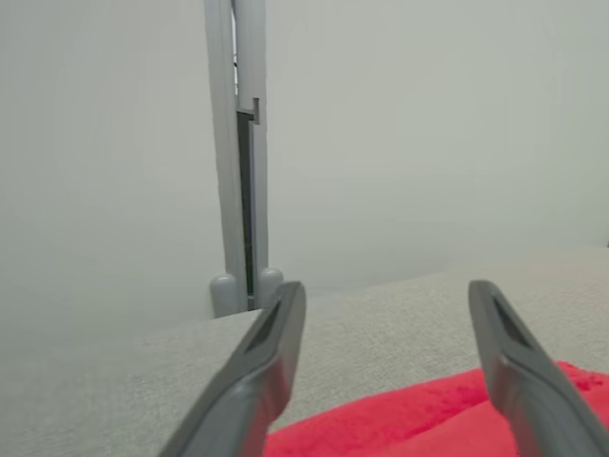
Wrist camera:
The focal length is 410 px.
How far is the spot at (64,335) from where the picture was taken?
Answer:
About 632 mm.
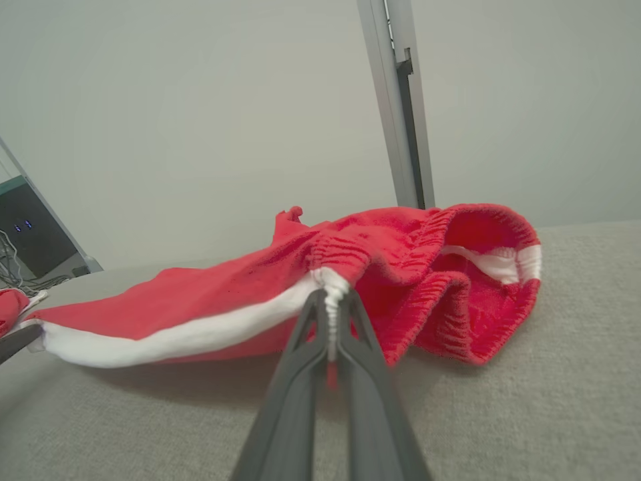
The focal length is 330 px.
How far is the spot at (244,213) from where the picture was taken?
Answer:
About 752 mm.
